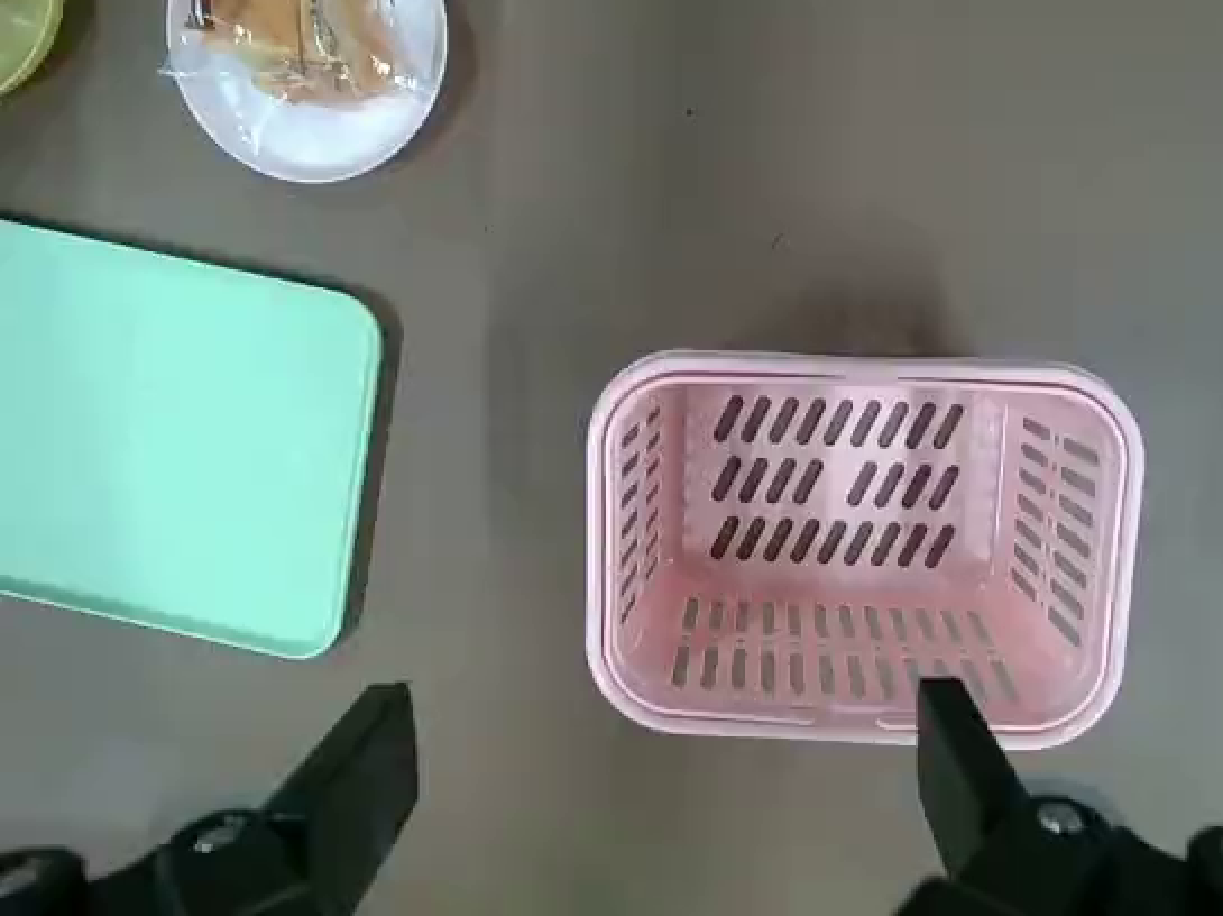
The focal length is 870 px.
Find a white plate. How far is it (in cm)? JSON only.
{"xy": [297, 142], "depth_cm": 57.1}
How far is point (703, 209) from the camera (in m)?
0.566
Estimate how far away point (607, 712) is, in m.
0.617
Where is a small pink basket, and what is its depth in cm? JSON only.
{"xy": [824, 533], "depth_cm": 59.2}
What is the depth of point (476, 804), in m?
0.633
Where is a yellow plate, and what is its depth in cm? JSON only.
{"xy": [41, 12], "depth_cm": 55.5}
